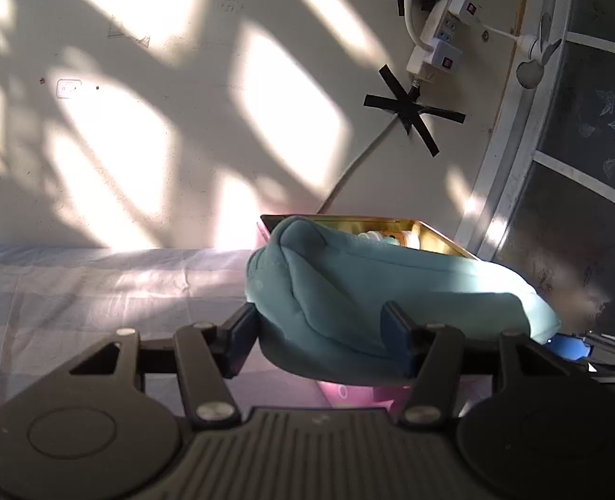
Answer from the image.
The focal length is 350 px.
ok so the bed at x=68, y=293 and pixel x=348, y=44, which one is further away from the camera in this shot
Pixel x=348, y=44, it's more distant.
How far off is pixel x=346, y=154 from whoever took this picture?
53.6cm or so.
